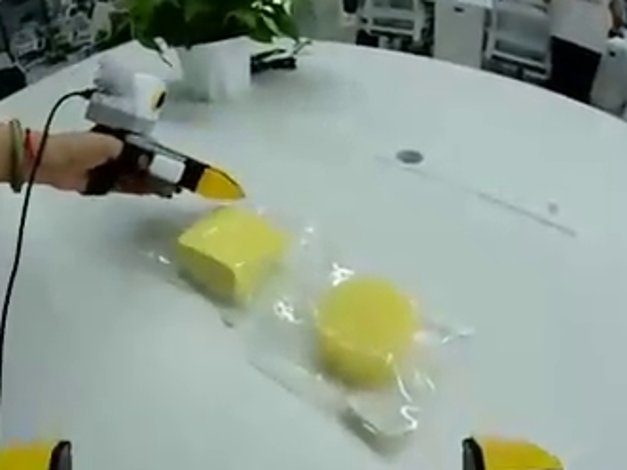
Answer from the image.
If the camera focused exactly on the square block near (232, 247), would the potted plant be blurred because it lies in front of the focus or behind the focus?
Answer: behind the focus
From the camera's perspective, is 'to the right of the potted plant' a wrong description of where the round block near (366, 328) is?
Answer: no
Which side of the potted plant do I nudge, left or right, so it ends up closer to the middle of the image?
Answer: left
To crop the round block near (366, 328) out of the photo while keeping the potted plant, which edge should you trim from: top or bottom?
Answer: bottom
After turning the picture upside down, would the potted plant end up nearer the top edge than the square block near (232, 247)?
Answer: no
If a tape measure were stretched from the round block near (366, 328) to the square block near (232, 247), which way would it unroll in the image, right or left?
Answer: left
